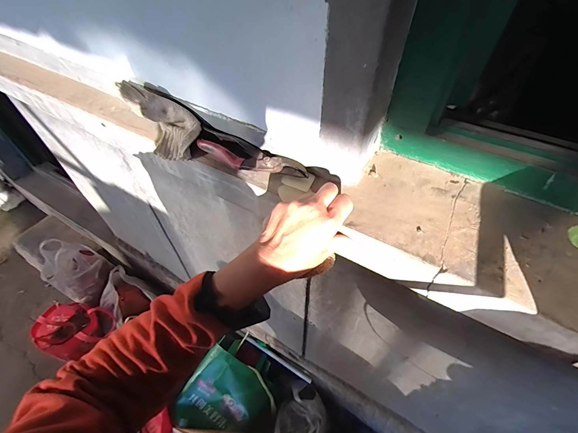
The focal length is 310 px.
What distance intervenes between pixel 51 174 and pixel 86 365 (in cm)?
195.8

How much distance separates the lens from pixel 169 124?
1.638ft

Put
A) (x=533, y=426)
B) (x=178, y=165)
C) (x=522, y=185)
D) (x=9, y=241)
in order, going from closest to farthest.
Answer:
(x=522, y=185)
(x=178, y=165)
(x=533, y=426)
(x=9, y=241)

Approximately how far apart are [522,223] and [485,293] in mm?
110

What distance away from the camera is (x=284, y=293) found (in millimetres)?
798

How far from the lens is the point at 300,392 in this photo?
3.796 feet

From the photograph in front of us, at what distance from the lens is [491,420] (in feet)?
2.150

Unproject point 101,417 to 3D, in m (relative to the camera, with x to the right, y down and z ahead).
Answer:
(-0.200, 0.215, 0.330)

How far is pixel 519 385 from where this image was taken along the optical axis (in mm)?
498

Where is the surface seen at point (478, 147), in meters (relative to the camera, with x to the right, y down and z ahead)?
(0.234, -0.085, 0.382)

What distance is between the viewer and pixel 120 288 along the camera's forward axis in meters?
1.474

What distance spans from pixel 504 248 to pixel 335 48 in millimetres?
286

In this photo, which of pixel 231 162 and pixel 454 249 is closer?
pixel 454 249

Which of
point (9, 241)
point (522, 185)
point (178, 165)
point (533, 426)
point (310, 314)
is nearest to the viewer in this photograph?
point (522, 185)

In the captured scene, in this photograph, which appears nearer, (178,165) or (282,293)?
(178,165)

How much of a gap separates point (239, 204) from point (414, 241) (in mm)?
261

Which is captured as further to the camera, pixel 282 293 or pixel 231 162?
pixel 282 293

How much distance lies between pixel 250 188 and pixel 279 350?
94.3 centimetres

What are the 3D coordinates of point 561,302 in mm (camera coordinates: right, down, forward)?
(276, 88, 313)

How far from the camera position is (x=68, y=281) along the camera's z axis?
1.404 m

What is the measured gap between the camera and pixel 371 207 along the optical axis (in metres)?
0.396

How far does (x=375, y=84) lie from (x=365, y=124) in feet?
0.143

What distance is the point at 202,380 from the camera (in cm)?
120.2
